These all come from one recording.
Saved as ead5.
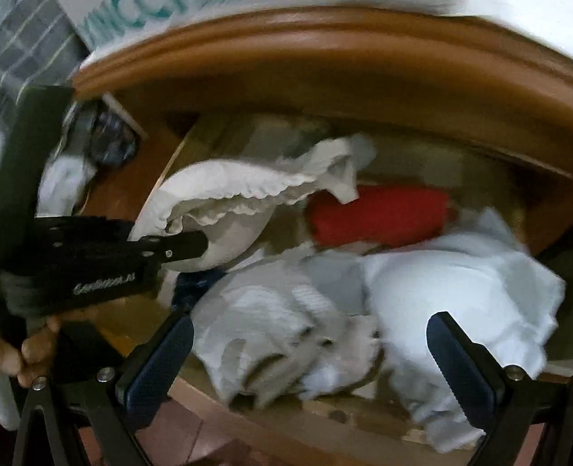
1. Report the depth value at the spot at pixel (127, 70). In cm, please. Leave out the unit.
13.4
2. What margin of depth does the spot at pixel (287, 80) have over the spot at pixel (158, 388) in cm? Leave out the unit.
6.0
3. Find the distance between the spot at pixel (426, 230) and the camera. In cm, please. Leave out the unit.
21.3
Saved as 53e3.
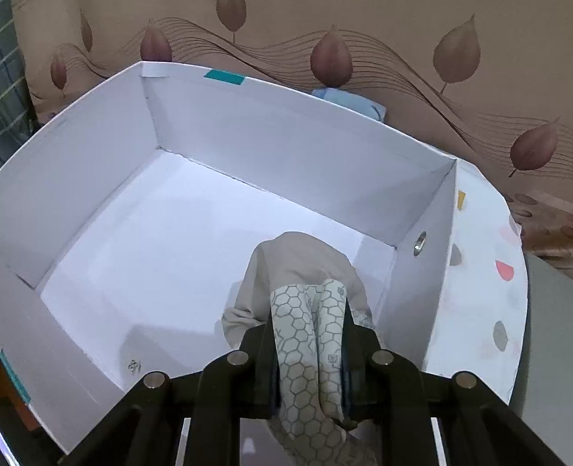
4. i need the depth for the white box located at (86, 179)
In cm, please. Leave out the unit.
22.3
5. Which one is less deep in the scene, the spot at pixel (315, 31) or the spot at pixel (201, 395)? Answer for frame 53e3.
spot at pixel (201, 395)
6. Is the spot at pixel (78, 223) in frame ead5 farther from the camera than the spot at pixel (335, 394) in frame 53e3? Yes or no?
Yes.
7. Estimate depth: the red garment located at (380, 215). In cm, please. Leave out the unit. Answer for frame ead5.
22.1
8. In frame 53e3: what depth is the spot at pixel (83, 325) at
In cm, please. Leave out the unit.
18.9
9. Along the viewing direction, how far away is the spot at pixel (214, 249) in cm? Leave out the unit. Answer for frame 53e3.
24.0
